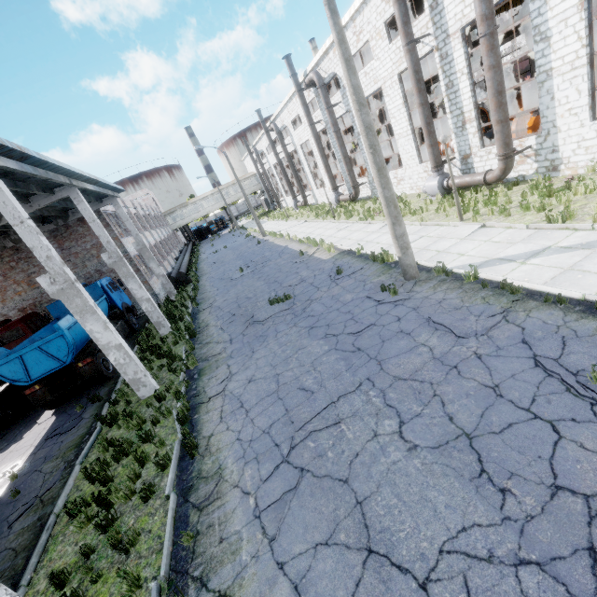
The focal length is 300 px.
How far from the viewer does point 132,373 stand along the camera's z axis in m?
9.90

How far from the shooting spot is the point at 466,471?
4168mm

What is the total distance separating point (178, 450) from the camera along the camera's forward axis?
7.02 m

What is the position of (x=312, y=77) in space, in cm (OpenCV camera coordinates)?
(109, -1668, 2256)

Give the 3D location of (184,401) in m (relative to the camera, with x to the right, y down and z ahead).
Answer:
(-3.19, 2.88, 8.34)

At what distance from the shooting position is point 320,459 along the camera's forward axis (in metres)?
5.30

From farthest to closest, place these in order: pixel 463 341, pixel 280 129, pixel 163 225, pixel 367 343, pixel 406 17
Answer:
pixel 163 225
pixel 280 129
pixel 406 17
pixel 367 343
pixel 463 341

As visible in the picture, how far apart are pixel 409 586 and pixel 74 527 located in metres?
6.50

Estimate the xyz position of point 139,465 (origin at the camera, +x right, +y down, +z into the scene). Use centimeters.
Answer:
(-370, 389, 694)

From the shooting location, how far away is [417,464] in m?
4.54

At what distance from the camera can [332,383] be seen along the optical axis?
6.87 metres

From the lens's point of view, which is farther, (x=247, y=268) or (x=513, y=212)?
(x=247, y=268)

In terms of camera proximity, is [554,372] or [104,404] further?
[104,404]

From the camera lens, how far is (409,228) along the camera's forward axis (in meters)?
14.5

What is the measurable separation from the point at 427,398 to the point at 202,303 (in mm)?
15163

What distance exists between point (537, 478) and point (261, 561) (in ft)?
12.7

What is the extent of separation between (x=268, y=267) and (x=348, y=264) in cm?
721

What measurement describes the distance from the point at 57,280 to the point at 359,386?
8884mm

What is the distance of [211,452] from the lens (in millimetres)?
6582

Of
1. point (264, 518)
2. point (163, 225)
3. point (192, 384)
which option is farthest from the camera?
point (163, 225)

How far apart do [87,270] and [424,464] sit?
77.1 ft

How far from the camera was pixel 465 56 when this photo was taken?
13.4m

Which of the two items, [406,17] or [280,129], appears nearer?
[406,17]
